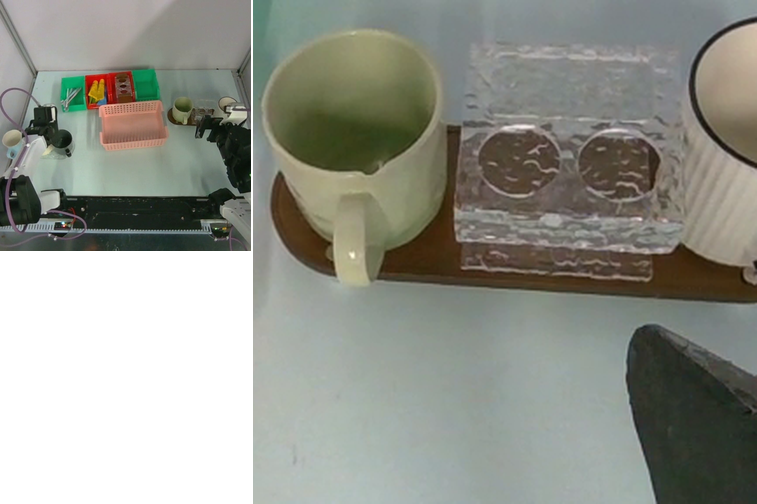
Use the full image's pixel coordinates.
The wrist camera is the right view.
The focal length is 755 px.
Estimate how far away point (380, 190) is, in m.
0.348
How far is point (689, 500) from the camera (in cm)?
11.7
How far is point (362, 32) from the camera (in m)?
0.372
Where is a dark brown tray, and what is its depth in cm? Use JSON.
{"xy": [423, 256], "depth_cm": 41.1}
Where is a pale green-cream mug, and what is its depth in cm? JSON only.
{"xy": [357, 127], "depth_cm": 41.7}
